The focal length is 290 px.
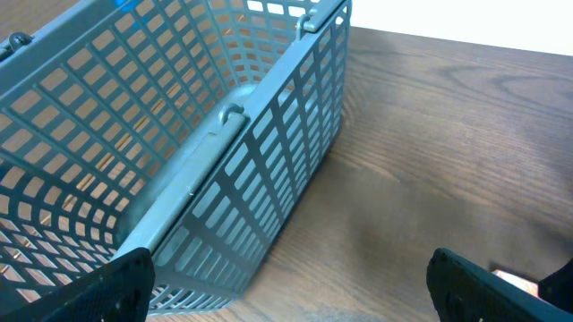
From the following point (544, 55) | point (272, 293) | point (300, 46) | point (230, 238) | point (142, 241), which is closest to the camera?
point (142, 241)

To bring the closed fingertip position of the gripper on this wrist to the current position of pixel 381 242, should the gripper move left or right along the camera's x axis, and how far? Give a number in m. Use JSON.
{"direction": "right", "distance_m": 0.125}

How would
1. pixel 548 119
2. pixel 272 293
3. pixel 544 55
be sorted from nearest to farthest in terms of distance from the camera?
1. pixel 272 293
2. pixel 548 119
3. pixel 544 55

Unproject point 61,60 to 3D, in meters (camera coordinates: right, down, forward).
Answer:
(-0.250, -0.111, 0.316)

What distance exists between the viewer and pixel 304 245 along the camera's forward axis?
0.403m

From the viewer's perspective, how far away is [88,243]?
0.373 m

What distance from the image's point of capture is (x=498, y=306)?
0.065m

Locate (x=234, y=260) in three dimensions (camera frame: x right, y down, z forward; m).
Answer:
(-0.053, 0.097, 0.283)

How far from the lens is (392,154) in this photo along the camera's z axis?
1.496 feet

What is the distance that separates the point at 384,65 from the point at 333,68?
0.301 meters

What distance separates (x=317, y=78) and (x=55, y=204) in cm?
34.2

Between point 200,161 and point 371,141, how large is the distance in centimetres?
36.8

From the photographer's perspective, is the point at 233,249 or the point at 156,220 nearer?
the point at 156,220

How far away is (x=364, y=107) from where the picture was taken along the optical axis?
517 millimetres

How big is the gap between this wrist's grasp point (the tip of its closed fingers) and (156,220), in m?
0.081

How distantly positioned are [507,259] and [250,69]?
18.60 inches

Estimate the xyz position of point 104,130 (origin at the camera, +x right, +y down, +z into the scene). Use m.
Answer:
(-0.242, -0.041, 0.377)

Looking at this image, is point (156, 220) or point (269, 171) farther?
point (269, 171)

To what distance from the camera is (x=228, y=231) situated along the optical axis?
0.242 m

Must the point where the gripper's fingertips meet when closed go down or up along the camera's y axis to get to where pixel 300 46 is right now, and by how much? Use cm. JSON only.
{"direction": "up", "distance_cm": 11.8}

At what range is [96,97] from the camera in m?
0.356

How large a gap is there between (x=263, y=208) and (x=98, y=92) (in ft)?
0.856

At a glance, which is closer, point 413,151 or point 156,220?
point 156,220

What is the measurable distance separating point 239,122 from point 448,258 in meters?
0.127

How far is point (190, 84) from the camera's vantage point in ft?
1.554

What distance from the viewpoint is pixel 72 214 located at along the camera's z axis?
36.5cm

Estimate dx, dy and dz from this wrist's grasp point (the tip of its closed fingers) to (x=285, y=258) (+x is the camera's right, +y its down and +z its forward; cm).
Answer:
(-0.4, 9.9, 30.4)
